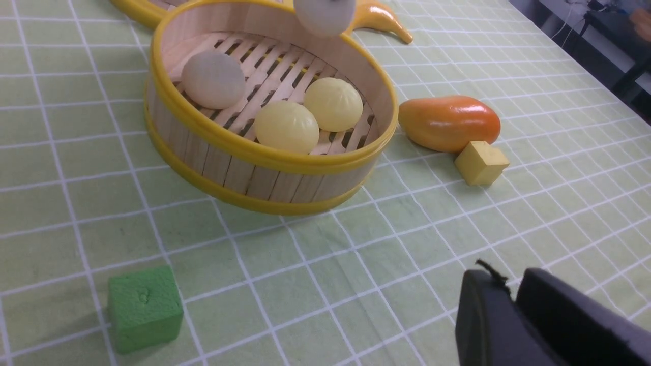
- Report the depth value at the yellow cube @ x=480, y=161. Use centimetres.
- 48.6 cm.
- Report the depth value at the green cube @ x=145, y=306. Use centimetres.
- 26.1 cm.
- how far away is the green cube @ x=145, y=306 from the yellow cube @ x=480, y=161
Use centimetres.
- 36.0 cm.
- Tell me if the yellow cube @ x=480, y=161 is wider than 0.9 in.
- Yes.
